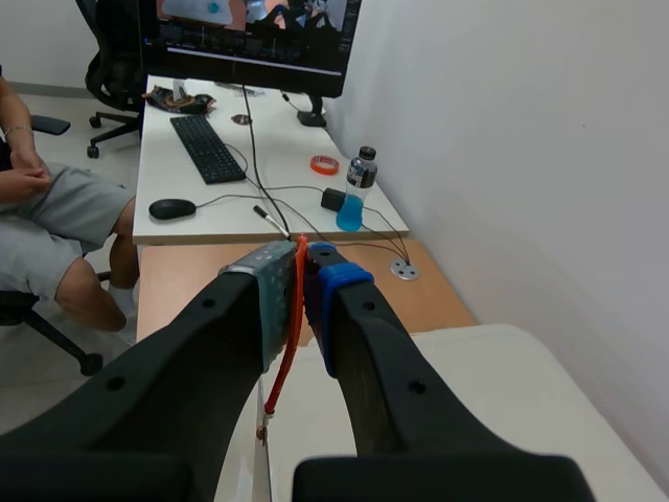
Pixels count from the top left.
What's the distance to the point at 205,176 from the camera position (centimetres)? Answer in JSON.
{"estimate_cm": 109.9}
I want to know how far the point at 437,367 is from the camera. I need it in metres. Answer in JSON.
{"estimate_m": 0.523}
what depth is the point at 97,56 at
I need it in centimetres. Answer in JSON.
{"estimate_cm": 204.8}
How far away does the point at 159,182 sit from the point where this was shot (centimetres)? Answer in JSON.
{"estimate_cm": 105.0}
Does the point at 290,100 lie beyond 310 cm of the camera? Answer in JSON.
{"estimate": false}
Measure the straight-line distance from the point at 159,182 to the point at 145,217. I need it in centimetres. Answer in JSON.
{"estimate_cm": 15.3}
